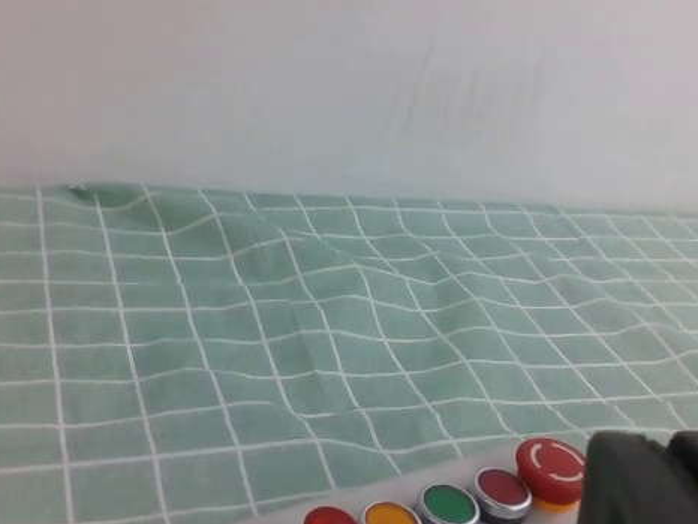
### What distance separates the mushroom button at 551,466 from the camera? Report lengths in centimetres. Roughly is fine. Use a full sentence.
The camera sees the mushroom button at 551,466 at a depth of 44cm.

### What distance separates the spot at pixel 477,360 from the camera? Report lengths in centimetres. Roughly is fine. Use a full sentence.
The camera sees the spot at pixel 477,360 at a depth of 66cm.

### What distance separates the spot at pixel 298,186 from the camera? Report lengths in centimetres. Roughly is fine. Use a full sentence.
The camera sees the spot at pixel 298,186 at a depth of 84cm.

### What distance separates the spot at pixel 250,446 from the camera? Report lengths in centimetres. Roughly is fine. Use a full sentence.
The camera sees the spot at pixel 250,446 at a depth of 53cm.

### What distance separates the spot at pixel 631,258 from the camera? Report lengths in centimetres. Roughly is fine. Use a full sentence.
The camera sees the spot at pixel 631,258 at a depth of 86cm.

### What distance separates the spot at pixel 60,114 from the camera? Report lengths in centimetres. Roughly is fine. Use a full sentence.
The camera sees the spot at pixel 60,114 at a depth of 73cm.

